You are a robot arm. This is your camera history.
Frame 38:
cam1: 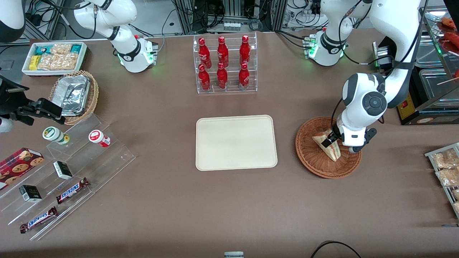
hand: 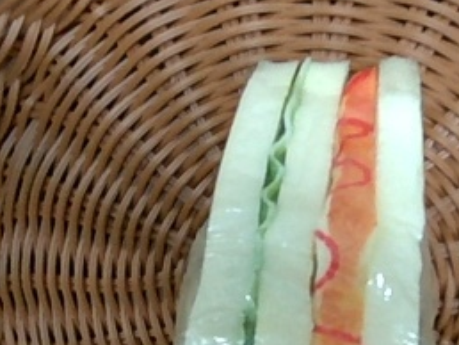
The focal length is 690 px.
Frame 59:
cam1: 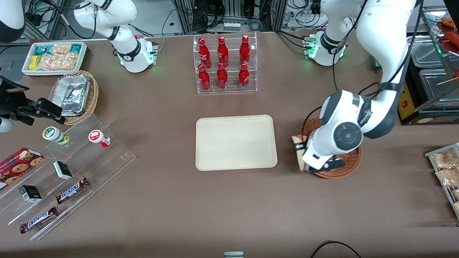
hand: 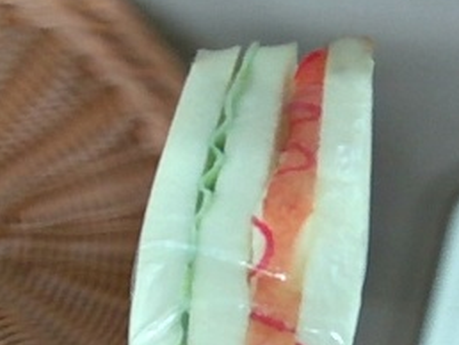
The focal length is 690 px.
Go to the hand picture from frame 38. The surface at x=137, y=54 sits 0.215 m from the camera.
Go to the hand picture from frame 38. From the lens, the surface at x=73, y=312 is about 0.232 m away.
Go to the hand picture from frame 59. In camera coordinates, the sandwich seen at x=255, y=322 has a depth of 0.139 m.
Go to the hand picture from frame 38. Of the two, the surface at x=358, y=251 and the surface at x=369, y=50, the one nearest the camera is the surface at x=358, y=251.
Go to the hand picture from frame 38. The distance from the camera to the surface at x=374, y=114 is 0.175 m.
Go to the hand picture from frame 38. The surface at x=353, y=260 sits 0.151 m from the camera.
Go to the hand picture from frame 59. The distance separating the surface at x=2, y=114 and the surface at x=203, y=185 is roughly 0.171 m.
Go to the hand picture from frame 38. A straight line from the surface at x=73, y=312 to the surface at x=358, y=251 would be 0.117 m long.
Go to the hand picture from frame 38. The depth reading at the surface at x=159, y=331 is 0.226 m.
